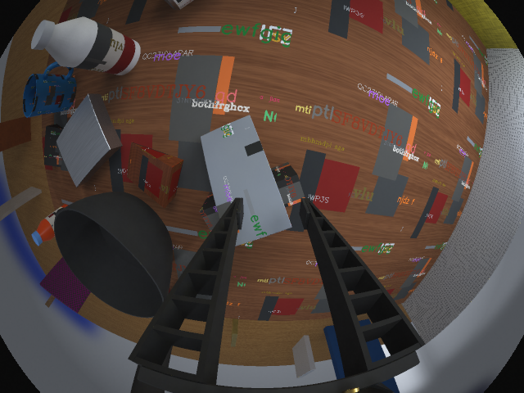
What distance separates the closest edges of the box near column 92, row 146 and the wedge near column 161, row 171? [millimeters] 17
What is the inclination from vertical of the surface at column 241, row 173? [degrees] 52
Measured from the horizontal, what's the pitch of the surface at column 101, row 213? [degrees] 86
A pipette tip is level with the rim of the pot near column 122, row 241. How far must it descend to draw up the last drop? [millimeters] 111
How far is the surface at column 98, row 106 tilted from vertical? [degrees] 0
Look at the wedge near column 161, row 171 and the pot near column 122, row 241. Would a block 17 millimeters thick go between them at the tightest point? yes
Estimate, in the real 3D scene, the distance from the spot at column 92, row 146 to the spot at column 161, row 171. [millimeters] 143
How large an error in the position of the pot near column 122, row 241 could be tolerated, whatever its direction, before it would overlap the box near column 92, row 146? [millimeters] 36
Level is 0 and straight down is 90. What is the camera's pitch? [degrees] 66
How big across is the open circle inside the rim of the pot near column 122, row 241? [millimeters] 230
